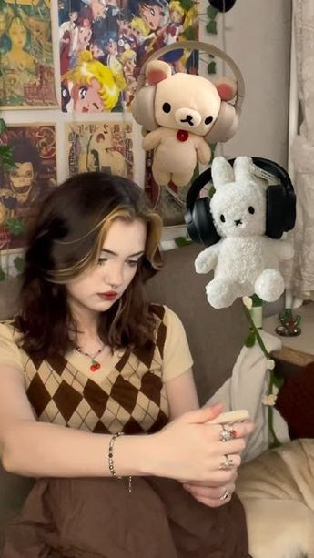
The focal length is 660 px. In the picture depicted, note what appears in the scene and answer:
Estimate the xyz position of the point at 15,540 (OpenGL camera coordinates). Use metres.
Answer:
(-0.22, -0.40, -1.03)

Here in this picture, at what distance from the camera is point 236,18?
1.78 m

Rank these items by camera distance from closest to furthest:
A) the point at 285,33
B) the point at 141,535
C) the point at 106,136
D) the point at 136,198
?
1. the point at 141,535
2. the point at 136,198
3. the point at 106,136
4. the point at 285,33

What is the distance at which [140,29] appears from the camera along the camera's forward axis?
1.53 meters

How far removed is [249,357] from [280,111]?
2.65 ft

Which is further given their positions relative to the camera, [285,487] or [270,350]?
[270,350]

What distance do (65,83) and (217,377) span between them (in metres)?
0.74

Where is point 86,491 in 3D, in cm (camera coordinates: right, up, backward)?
(-10, -31, -98)

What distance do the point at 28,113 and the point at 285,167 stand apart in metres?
0.95

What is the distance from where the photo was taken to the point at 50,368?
1163 mm

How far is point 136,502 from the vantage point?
38.9 inches

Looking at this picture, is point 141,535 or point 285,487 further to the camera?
point 285,487

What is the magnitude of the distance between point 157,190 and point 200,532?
0.86 meters

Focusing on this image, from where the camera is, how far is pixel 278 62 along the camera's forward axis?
1.94 metres

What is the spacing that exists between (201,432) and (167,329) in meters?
0.40

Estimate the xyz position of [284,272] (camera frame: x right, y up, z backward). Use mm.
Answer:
(367, 18, -1912)

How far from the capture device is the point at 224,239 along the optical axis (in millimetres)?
1033

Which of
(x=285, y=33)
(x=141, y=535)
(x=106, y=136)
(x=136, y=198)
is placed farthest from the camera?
(x=285, y=33)

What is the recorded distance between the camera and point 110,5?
1463 mm

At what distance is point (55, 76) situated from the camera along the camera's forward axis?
4.57ft

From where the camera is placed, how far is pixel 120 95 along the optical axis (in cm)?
152

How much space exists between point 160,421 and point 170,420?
2 centimetres
